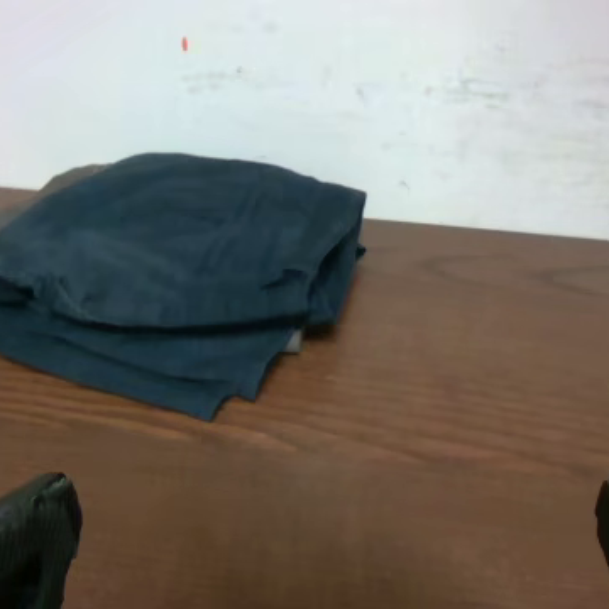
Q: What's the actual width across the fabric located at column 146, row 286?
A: 25.4 cm
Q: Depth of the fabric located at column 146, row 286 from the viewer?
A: 38.3 cm
